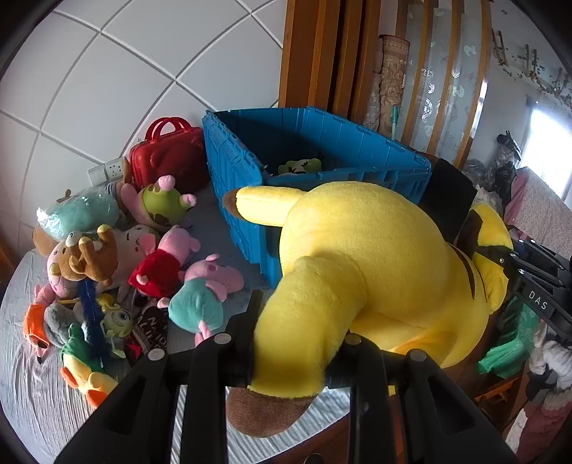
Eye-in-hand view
What is the depth value of pixel (122,123)?

22.3 inches.

Who's farther from the camera here, pixel (400,340) or pixel (237,287)?

Pixel (237,287).

Pixel (122,123) and pixel (406,280): distance?

37.2 inches.

What's the depth to pixel (406,280)?

4.0 inches.

Give an estimate of the distance between pixel (400,340) and pixel (237,287).

15.9 inches.

Along the viewing direction, how far away is pixel (428,276)?

4.1 inches.

what is distance of pixel (401,383) to the camera

2.4 inches.

